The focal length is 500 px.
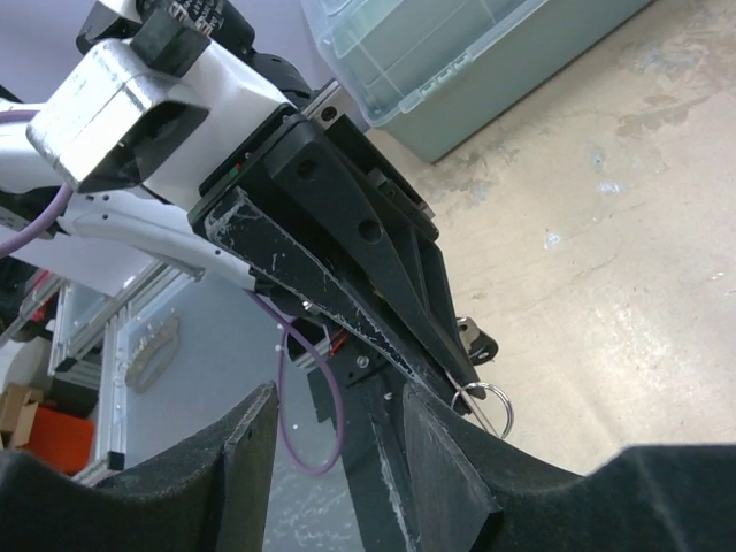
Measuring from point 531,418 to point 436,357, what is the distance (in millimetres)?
276

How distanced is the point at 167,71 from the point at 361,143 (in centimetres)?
8.2

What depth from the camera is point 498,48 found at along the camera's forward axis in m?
0.500

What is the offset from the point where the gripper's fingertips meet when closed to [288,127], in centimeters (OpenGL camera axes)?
(-2.0, 8.1, -2.9)

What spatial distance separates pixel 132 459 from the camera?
74.4cm

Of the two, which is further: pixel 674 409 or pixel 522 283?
pixel 522 283

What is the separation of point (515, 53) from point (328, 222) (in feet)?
1.396

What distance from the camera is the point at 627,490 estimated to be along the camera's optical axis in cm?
3.4

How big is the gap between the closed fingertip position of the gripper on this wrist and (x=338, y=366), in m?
0.430

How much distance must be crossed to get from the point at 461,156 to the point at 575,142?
0.432 feet

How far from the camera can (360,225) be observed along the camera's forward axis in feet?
0.615

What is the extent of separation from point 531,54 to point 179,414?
2.134 ft

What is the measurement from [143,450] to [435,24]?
69.7cm

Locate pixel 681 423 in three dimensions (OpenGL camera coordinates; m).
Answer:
(0.225, -0.106, -0.363)

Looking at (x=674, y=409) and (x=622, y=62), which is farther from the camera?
(x=622, y=62)

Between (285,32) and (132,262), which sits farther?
(132,262)

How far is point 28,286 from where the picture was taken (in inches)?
59.42

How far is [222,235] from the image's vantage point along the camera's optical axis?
0.587 ft

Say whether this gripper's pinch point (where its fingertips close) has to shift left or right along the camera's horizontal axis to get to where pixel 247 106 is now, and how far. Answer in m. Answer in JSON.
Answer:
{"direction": "left", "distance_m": 0.034}

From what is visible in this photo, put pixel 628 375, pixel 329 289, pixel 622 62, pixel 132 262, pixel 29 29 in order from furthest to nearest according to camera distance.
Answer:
pixel 132 262
pixel 29 29
pixel 622 62
pixel 628 375
pixel 329 289

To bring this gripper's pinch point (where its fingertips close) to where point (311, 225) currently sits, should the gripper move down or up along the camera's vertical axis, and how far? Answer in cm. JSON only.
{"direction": "up", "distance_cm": 4.7}

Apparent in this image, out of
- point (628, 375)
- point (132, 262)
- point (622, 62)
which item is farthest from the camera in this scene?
point (132, 262)

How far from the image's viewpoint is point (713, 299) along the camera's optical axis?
1.260 feet

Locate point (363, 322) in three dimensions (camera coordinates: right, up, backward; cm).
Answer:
(-0.2, -1.8, -19.3)

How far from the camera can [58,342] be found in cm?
124.1

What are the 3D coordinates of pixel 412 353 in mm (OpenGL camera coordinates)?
(17, -30, -192)

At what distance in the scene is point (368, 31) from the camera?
1.542 ft
